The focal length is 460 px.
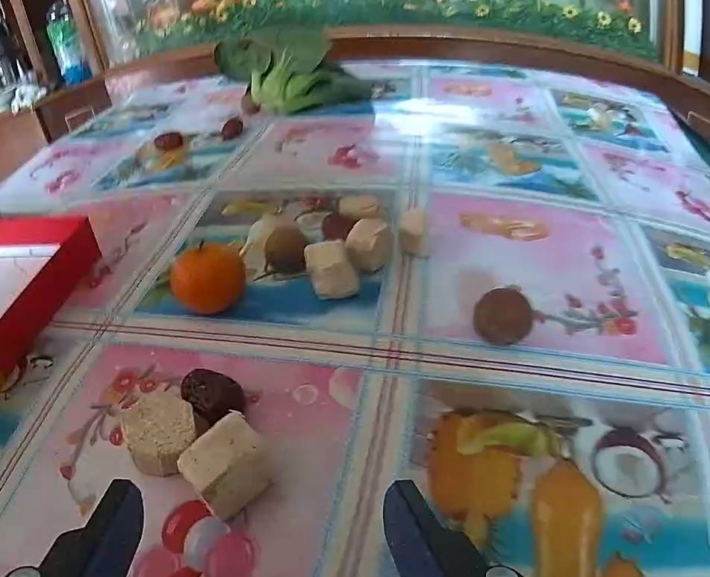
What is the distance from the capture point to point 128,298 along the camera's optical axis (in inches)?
8.91

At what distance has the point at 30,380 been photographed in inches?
7.13

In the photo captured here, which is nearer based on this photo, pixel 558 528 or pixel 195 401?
pixel 558 528

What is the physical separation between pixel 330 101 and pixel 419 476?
0.413 m

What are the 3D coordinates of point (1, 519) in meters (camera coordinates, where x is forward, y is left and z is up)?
(0.121, 0.134, -0.086)

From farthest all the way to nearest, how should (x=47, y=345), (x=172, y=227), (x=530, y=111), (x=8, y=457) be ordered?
(x=530, y=111) → (x=172, y=227) → (x=47, y=345) → (x=8, y=457)

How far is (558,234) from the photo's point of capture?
256mm

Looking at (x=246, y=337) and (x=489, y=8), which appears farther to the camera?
(x=489, y=8)

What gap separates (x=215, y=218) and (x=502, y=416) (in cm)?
21.1

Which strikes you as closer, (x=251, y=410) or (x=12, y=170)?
(x=251, y=410)

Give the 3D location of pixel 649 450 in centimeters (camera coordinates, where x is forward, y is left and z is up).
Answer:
(14.4, -11.8, -5.4)

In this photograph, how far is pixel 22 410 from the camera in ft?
0.542

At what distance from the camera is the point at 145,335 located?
20.2 cm

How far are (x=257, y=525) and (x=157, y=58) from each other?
58.02 inches

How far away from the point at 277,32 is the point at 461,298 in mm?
361

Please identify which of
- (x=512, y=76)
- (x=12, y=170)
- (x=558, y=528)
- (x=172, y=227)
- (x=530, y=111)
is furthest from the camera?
(x=12, y=170)

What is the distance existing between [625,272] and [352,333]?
162mm

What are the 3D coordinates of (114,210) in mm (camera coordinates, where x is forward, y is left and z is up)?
(315, 179, 66)

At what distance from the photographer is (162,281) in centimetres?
23.6

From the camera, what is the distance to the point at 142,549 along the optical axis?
119mm

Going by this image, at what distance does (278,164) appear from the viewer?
0.345m

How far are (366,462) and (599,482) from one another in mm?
86

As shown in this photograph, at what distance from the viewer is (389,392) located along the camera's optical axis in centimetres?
17.1
